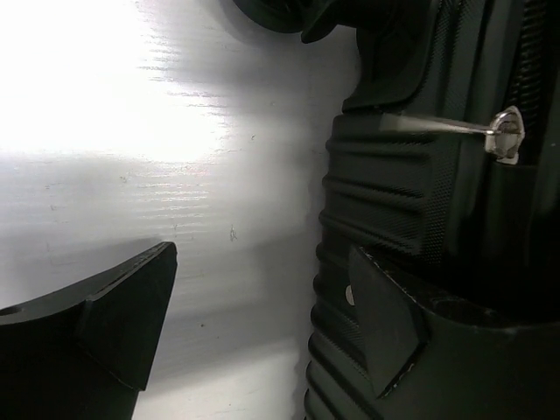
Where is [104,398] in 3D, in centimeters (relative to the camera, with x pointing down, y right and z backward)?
(4.9, -4.4, -8.9)

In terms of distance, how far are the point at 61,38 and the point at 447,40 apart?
140 mm

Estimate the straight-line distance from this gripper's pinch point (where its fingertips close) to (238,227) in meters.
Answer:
0.03

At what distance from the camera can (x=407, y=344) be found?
0.08 metres

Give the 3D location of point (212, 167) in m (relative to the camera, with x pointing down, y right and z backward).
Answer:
(-0.022, -0.029, -0.165)

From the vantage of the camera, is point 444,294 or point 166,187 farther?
point 166,187

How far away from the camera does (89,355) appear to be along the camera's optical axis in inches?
3.24

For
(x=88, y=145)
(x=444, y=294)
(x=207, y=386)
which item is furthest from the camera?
(x=207, y=386)

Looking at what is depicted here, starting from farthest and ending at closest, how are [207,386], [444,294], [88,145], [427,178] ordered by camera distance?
[207,386] > [88,145] > [427,178] > [444,294]

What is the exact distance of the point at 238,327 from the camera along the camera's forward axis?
190mm

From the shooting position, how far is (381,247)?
0.439 ft

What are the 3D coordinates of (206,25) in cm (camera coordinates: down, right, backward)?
(-8.4, -3.0, -15.2)

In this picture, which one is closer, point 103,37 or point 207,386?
point 103,37

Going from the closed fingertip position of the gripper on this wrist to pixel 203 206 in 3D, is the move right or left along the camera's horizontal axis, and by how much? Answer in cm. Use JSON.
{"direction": "left", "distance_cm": 2.9}

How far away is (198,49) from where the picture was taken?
0.15 m

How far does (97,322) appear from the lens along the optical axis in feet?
0.28

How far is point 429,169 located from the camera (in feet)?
0.38

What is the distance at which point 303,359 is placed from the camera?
21.4 centimetres

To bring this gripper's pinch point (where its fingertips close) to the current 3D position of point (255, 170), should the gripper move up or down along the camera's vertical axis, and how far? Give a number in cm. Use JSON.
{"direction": "up", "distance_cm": 3.9}

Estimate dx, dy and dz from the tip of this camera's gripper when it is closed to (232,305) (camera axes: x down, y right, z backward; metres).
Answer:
(0.033, -0.017, -0.036)

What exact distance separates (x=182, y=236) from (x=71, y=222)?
48 mm

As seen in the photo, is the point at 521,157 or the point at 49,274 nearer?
the point at 521,157

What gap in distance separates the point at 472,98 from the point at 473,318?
69mm

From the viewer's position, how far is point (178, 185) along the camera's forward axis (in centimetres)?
16.0

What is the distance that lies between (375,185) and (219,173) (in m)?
0.07

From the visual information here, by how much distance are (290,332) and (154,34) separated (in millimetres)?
171

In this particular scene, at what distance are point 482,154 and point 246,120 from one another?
0.10m
